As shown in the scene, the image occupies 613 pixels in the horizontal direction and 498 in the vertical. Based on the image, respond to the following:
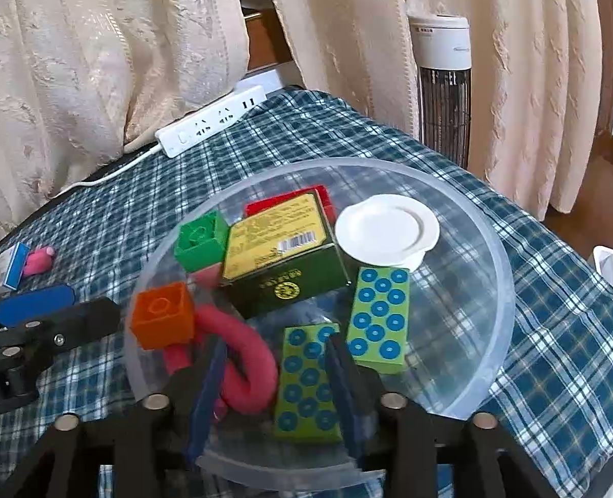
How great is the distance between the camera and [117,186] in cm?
41.5

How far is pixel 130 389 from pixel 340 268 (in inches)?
6.03

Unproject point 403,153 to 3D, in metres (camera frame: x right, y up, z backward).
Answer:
(0.097, 0.094, -0.289)

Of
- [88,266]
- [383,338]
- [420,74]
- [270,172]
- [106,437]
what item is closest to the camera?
[106,437]

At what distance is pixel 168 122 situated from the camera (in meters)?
0.41

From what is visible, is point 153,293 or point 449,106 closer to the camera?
point 153,293

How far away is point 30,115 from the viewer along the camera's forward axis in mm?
356

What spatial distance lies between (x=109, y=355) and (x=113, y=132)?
0.39 metres

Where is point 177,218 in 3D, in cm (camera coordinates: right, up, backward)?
(-12.8, 3.2, -29.4)

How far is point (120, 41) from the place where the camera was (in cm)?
34.9

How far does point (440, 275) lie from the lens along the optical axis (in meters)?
0.18

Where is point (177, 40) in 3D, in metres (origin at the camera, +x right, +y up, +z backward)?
(-0.163, 0.280, -0.325)

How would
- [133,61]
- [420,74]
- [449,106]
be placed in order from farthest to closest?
[449,106], [420,74], [133,61]

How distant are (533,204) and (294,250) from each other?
50.22 inches

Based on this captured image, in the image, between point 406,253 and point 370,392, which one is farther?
point 406,253

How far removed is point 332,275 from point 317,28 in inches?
20.27

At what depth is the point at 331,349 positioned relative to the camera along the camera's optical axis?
0.340ft

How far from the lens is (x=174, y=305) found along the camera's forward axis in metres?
0.16

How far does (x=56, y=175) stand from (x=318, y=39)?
552 millimetres

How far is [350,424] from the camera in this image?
0.07 m

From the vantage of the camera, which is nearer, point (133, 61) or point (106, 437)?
point (106, 437)

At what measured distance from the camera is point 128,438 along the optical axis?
56 millimetres

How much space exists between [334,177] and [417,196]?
0.221 feet
